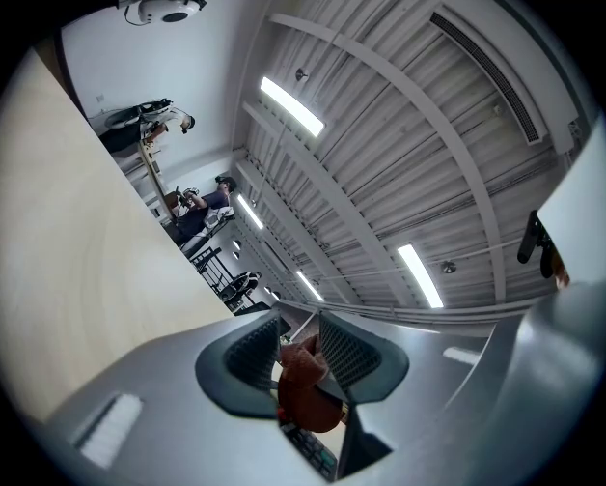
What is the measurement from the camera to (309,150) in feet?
7.643

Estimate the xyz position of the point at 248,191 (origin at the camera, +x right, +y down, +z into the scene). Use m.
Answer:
(-1.832, -1.726, 4.552)

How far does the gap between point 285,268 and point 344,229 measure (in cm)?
268.6

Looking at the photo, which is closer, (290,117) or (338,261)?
(290,117)

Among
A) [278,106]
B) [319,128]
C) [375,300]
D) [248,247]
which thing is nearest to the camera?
[319,128]

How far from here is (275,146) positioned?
274.5cm

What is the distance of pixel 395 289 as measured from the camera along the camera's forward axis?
96.53 inches

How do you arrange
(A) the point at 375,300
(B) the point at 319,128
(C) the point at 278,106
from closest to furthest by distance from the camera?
(B) the point at 319,128 → (C) the point at 278,106 → (A) the point at 375,300

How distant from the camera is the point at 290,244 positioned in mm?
4791

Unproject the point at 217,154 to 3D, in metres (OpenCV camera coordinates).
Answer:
(-2.106, -2.201, 2.934)

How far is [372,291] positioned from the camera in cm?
335.6

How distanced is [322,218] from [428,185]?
2072 millimetres

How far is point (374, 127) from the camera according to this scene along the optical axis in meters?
1.455

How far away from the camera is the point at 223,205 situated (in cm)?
147.8

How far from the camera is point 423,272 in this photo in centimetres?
154.0

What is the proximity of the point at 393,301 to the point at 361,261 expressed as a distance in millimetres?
1320

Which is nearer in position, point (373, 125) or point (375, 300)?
point (373, 125)

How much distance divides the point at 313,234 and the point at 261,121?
2770 millimetres

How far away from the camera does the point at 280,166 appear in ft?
9.955

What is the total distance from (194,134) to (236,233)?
10.820 ft

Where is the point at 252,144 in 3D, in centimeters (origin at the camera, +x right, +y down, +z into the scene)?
(-128.6, -252.4, 316.6)

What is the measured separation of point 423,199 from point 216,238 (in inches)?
212.38

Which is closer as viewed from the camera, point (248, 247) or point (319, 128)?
point (319, 128)
